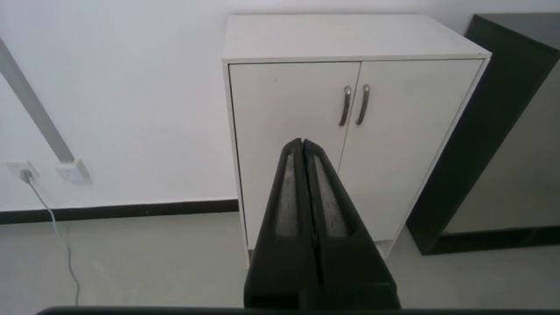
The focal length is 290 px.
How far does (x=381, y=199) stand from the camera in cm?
78.1

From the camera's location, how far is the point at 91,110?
809 millimetres

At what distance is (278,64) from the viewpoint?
1.594 feet

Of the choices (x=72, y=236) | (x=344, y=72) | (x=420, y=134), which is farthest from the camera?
(x=72, y=236)

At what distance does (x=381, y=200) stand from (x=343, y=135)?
27.9cm

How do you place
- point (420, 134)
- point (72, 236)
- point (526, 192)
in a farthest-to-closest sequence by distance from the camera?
point (72, 236)
point (526, 192)
point (420, 134)

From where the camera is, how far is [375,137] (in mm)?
627

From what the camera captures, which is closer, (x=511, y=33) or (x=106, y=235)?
(x=511, y=33)

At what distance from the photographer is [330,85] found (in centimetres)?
52.8

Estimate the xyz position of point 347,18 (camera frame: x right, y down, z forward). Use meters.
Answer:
(0.160, -0.331, 0.663)

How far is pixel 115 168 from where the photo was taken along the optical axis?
3.151 feet

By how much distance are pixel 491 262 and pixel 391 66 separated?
0.970 meters

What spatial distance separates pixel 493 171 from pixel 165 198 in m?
1.049

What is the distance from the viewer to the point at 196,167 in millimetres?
994

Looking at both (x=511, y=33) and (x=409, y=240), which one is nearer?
(x=511, y=33)

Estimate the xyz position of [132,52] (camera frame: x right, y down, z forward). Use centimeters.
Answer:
(-36.7, -27.2, 71.6)

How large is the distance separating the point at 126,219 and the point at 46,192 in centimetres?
27.5

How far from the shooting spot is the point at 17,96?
0.742 metres

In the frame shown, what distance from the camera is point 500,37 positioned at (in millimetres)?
652

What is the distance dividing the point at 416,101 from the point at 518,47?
27.2 centimetres

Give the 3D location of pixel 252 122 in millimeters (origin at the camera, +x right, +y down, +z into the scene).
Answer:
(-52, -74, 559)

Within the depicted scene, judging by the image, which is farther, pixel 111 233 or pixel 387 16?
pixel 111 233

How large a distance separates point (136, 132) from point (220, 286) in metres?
0.565
